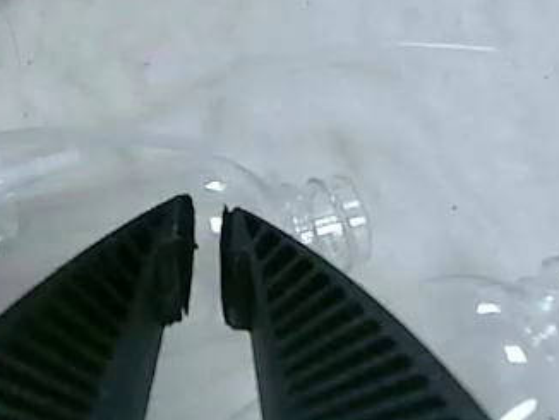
what depth is the bottle necks seen at (330, 211) at
Answer: Roughly 20.8 cm.
Given the spot at (312, 55) and the spot at (249, 299), return the one farther from the camera.
Answer: That's the spot at (312, 55).
Need depth of the spot at (220, 179) from the camera.
Answer: Depth: 20.8 cm.
